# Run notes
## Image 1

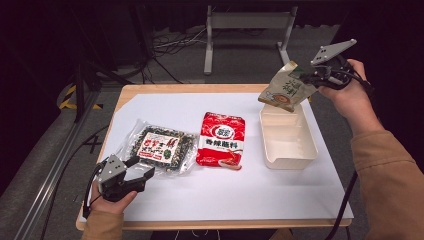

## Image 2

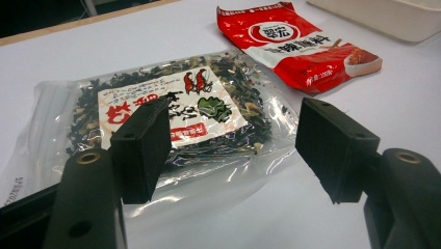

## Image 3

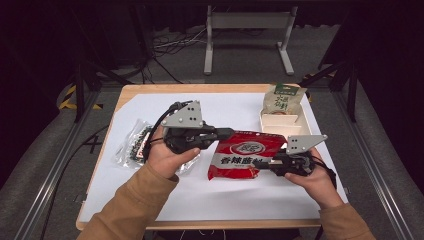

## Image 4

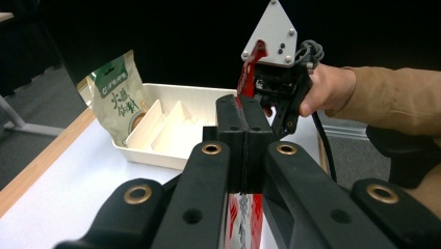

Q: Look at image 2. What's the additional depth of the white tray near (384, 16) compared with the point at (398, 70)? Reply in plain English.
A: By about 4.4 cm.
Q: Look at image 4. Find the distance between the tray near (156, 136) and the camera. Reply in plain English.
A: Depth: 39.3 cm.
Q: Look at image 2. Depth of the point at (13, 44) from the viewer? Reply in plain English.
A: Close to 32.9 cm.
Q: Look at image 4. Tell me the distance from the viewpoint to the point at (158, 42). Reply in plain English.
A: Roughly 79.2 cm from the viewpoint.
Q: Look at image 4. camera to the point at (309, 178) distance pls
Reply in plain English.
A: I'd say 6.3 cm.
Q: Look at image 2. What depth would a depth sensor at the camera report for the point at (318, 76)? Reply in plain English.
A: It's about 24.6 cm away.
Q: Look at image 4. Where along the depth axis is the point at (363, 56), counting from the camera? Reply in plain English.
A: Close to 66.8 cm.
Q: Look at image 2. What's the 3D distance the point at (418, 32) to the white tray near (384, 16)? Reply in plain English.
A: Estimated: 5.1 cm.
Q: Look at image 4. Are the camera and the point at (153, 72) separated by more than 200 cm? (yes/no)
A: no
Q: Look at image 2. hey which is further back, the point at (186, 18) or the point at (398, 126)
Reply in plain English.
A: The point at (186, 18) lies farther out.
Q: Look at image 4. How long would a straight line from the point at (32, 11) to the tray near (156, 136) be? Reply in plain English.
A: About 119.5 cm, straight-line.
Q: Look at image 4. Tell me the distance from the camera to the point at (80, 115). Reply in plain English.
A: 59.0 cm, roughly.
